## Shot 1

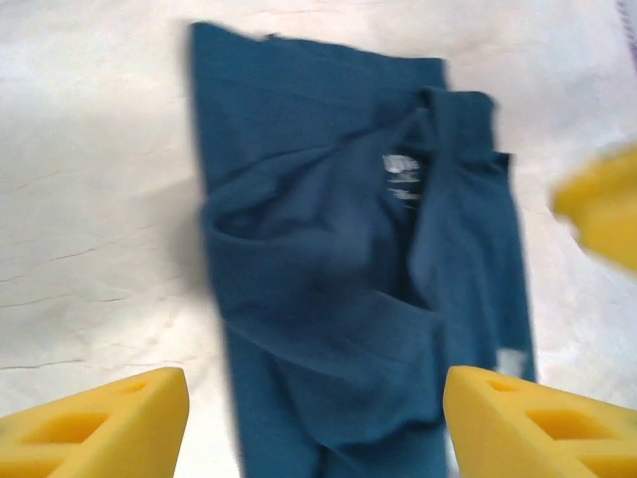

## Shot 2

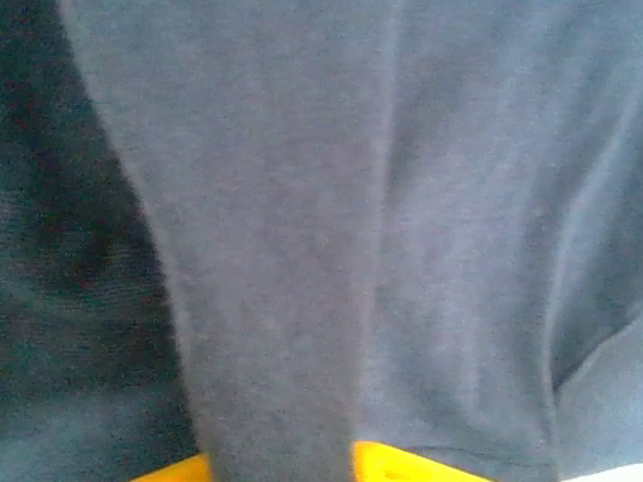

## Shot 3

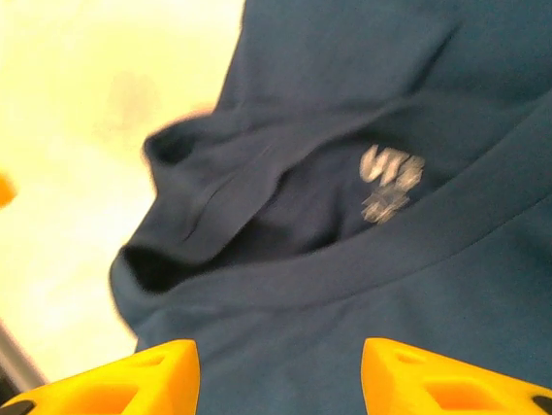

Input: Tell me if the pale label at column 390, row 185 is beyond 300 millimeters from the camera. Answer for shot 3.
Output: no
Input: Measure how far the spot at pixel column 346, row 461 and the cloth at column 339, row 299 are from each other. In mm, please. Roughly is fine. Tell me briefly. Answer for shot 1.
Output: Roughly 78 millimeters.
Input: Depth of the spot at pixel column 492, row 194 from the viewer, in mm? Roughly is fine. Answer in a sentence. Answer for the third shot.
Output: The depth is 132 millimeters.
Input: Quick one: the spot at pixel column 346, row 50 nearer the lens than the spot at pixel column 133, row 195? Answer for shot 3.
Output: yes
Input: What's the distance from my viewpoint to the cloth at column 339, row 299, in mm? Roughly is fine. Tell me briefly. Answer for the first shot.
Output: About 195 millimeters.
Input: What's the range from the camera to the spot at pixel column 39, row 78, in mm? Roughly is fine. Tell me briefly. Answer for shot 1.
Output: Approximately 162 millimeters.
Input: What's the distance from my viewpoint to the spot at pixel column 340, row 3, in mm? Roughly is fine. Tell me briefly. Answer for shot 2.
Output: 91 millimeters from the camera.
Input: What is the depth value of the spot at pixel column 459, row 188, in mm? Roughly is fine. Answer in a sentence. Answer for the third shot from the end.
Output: It's about 262 millimeters away.
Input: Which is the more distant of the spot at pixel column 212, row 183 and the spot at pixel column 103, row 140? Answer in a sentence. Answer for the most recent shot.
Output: My answer is the spot at pixel column 103, row 140.
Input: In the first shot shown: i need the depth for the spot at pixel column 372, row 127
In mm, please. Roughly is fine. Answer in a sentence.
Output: I'd estimate 243 millimeters.
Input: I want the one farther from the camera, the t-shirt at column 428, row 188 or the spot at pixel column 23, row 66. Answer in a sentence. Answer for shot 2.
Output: The t-shirt at column 428, row 188 is the farther one.
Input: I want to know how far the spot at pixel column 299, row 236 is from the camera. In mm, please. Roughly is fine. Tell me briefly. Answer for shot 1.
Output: Estimated at 194 millimeters.
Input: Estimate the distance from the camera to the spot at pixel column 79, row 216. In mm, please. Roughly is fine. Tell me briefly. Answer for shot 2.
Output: 90 millimeters or so.
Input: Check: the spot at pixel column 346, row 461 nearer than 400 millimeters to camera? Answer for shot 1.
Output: yes
